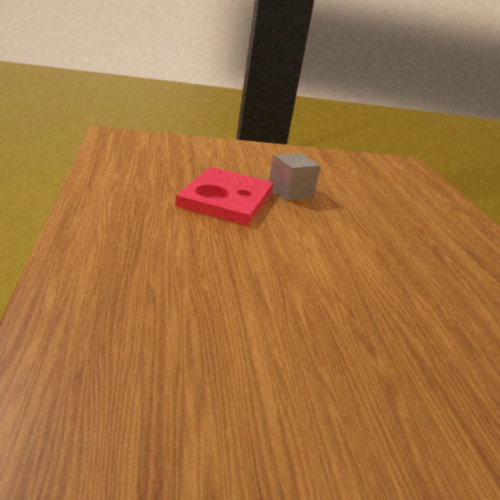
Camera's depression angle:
30 deg
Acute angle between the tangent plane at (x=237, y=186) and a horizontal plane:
2 deg
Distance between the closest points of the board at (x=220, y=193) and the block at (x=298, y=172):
5mm
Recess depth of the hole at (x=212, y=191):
14mm
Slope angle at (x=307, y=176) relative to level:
90 deg
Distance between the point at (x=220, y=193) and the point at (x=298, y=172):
117mm
